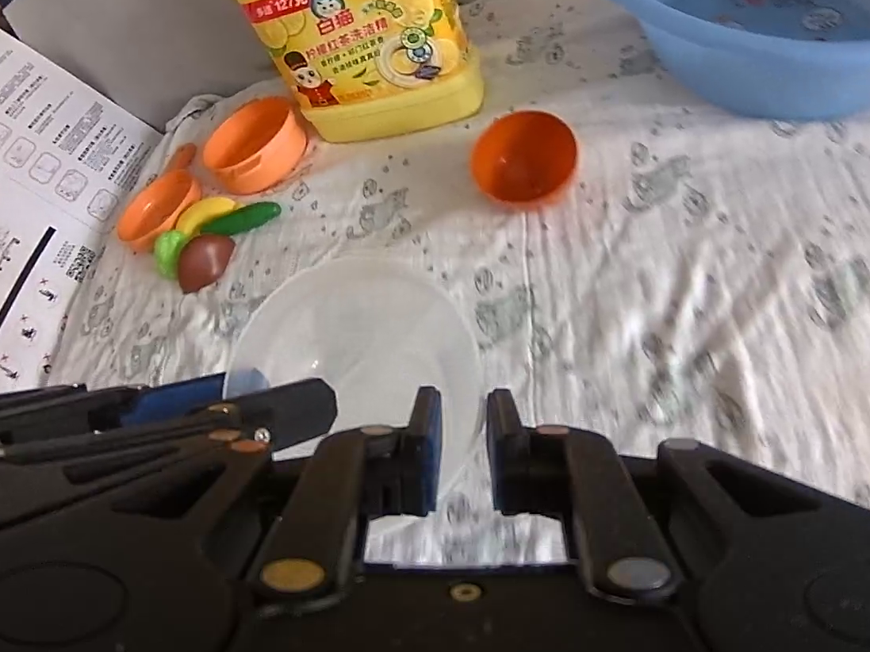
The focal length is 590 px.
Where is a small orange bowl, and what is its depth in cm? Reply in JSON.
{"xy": [526, 152], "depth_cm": 37.2}
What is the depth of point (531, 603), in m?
0.053
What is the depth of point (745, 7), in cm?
40.6
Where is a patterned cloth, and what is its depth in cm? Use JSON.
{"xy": [848, 303], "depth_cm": 25.8}
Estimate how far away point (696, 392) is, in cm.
26.4
